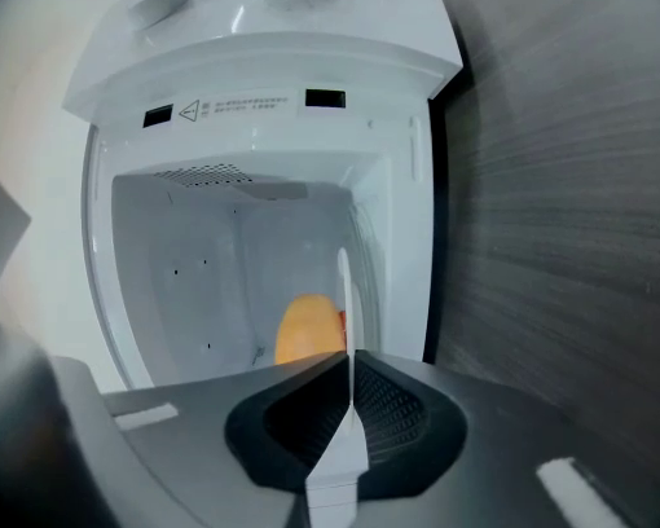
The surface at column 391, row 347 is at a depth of 13.5 cm.
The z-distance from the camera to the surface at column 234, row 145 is 9.6 cm.
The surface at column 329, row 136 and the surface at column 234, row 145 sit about 5.4 cm from each other.
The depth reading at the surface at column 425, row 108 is 9.6 cm.
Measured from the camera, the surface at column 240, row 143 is 9.6 cm away.
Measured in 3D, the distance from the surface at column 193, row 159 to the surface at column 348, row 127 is 9.5 cm.
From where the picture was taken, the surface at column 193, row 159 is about 9.8 cm away.
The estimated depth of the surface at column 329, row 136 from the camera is 9.9 cm.
